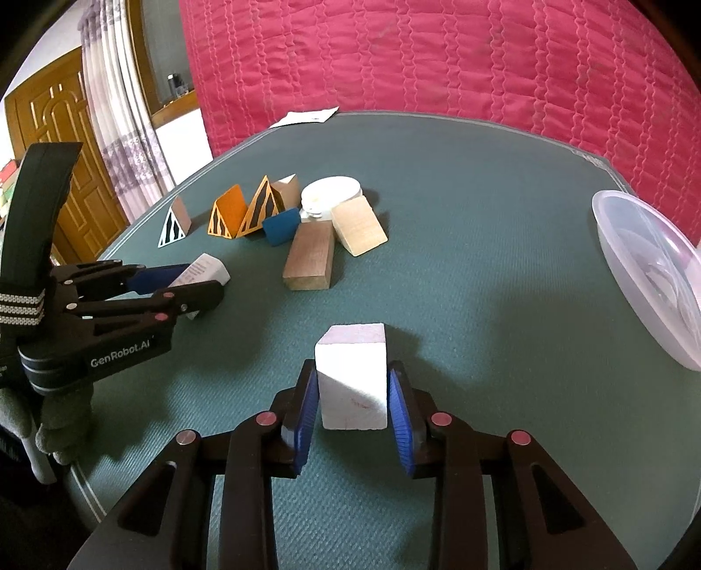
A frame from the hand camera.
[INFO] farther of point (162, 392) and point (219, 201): Point (219, 201).
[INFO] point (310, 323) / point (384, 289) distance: 4.9 centimeters.
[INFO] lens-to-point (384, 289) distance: 16.5 centimeters.
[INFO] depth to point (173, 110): 107.4 centimeters.
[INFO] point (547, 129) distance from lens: 38.4 centimeters.
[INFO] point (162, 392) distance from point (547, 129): 73.7 centimeters.
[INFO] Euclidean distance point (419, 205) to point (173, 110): 176.8 centimeters.
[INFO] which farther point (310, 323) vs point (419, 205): Point (419, 205).
